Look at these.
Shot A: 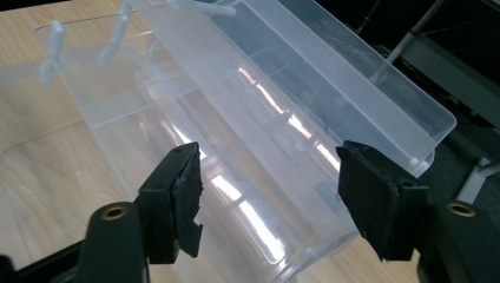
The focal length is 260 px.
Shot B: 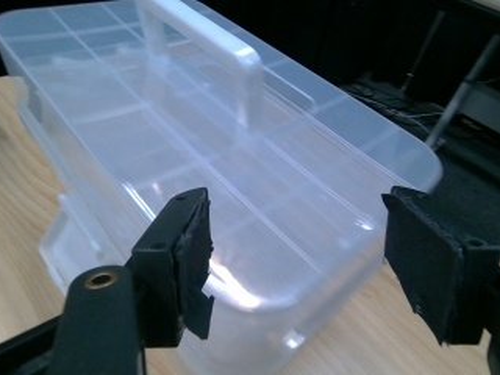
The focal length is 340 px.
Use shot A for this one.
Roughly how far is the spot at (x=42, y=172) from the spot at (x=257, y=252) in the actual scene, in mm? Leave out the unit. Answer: 267
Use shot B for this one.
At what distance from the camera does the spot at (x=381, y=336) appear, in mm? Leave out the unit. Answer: 309
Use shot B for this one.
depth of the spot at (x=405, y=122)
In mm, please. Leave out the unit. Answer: 1764
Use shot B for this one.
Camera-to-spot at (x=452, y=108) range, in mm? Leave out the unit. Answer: 1424
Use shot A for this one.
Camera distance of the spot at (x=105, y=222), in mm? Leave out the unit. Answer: 61
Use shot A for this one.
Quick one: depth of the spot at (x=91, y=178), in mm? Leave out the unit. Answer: 304
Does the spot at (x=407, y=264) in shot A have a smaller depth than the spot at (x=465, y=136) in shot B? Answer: Yes.
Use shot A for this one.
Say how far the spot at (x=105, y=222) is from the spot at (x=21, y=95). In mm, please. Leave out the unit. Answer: 398
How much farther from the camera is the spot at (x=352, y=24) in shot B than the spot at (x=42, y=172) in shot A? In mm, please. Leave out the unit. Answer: 1318
